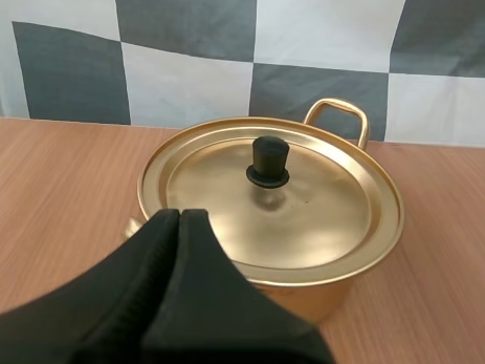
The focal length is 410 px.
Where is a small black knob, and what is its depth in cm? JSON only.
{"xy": [268, 173], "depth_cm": 26.0}
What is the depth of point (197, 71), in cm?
45.9
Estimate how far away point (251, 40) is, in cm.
44.4
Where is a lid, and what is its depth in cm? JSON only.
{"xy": [304, 208], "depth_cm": 24.7}
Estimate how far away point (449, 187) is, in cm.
39.6
